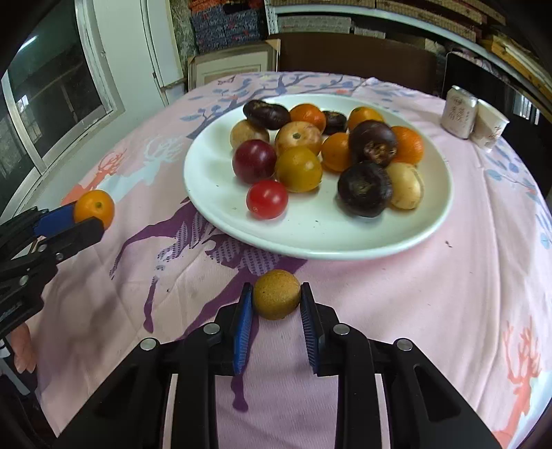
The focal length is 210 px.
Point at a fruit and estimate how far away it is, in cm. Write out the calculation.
Location: (276, 292)
Edge pixels: (276, 269), (276, 319)
Span in the image = 319 − 269 = 50 px
Actual span ≈ 2.9 cm
Depth = focal length × actual span / span in the image = 210 × 2.9 / 50 = 12.2 cm
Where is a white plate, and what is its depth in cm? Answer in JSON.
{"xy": [313, 228], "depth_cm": 15.1}
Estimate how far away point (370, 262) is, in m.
0.139
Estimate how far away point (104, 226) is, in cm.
11.0
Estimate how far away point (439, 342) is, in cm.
9.7
